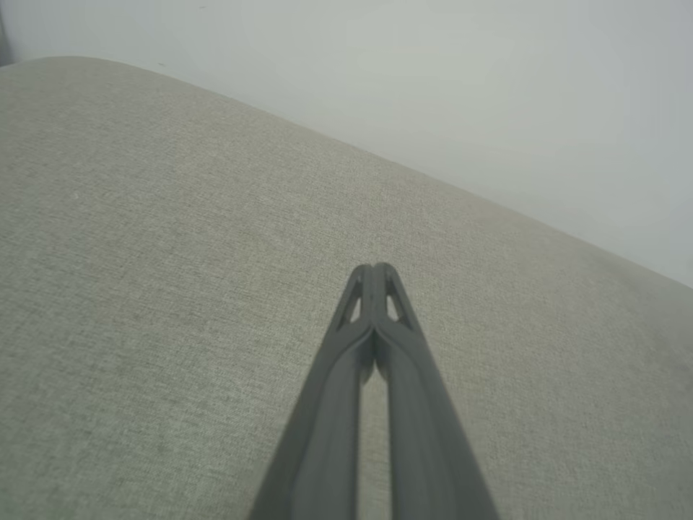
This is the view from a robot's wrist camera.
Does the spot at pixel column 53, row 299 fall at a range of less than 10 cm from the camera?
No
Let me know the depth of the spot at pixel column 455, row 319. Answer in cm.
27.5 cm
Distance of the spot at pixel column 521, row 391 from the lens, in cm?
24.5 cm
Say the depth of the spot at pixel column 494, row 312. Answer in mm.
294 mm
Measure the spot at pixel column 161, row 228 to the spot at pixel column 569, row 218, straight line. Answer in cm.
71.5 cm
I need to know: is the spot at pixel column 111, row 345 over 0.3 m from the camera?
No
